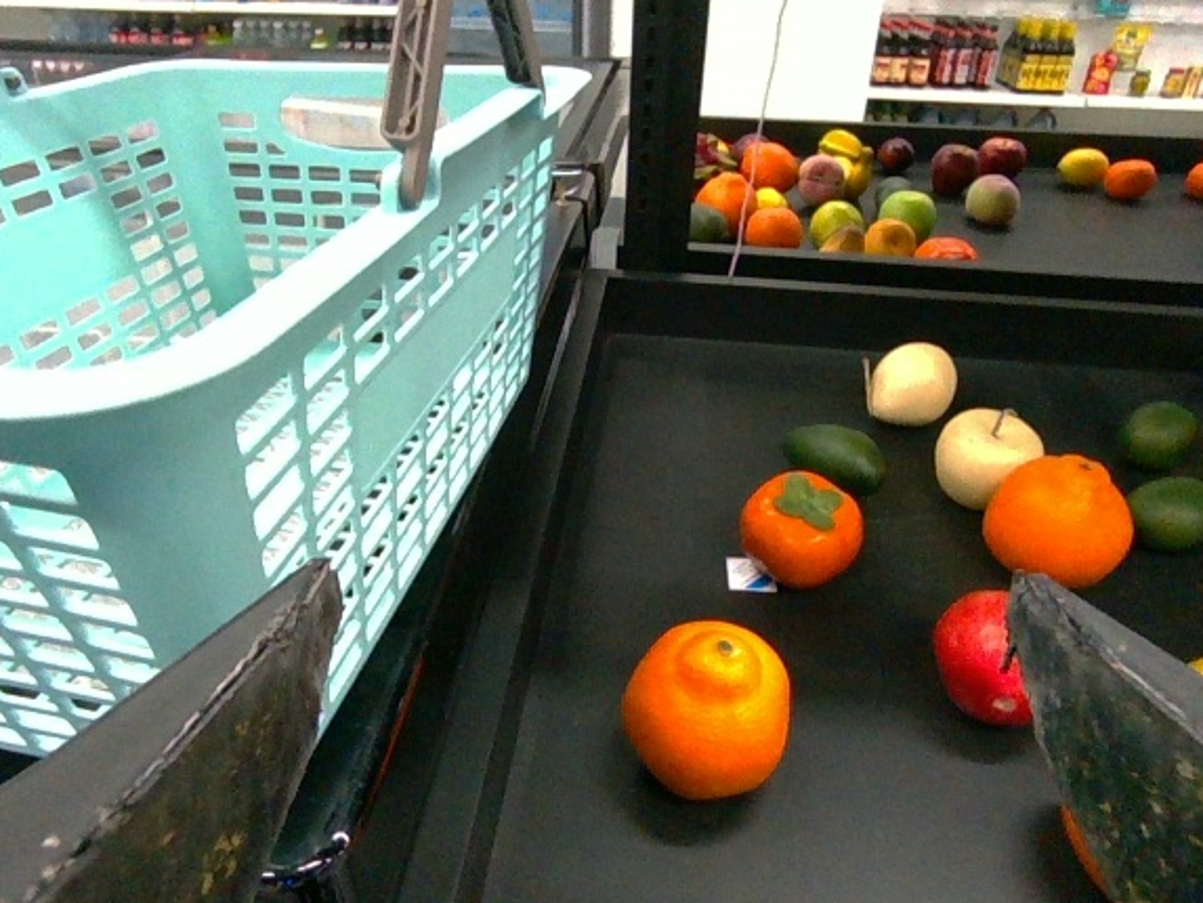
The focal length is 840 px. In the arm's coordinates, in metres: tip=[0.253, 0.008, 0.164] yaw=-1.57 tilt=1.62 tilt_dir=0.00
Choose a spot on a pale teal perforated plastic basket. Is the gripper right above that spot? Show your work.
Pale teal perforated plastic basket: at (181, 370)
Going straight down, the gripper lands: below the picture
Gap right in the picture ≈ -0.099 m
Gap up in the picture ≈ 0.087 m
Picture right, in the arm's axes = (cos(yaw), sin(yaw)) = (cos(-1.57), sin(-1.57)) = (0.001, -1.000)
Picture up, in the arm's axes = (-sin(yaw), cos(yaw)) = (1.000, 0.001)
Move = gap right × picture right + gap up × picture up = -0.099 × (0.001, -1.000) + 0.087 × (1.000, 0.001) = (0.087, 0.099) m
New position = tip + move = (0.253, 0.008) + (0.087, 0.099) = (0.340, 0.107) m
Length of the move = √(0.087² + 0.099²) = 0.132 m
Lined up (within 0.02 m)? 0.132 ≥ 0.02, so no
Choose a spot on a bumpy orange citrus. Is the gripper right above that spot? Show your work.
Bumpy orange citrus: at (708, 708)
Going straight down, the gripper lands: below the picture
Gap right in the picture ≈ 0.059 m
Gap up in the picture ≈ 0.240 m
Picture right, in the arm's axes = (cos(yaw), sin(yaw)) = (cos(-1.57), sin(-1.57)) = (0.001, -1.000)
Picture up, in the arm's axes = (-sin(yaw), cos(yaw)) = (1.000, 0.001)
Move = gap right × picture right + gap up × picture up = 0.059 × (0.001, -1.000) + 0.240 × (1.000, 0.001) = (0.240, -0.059) m
New position = tip + move = (0.253, 0.008) + (0.240, -0.059) = (0.493, -0.051) m
Length of the move = √(0.240² + (-0.059)²) = 0.247 m
Lined up (within 0.02 m)? 0.247 ≥ 0.02, so no
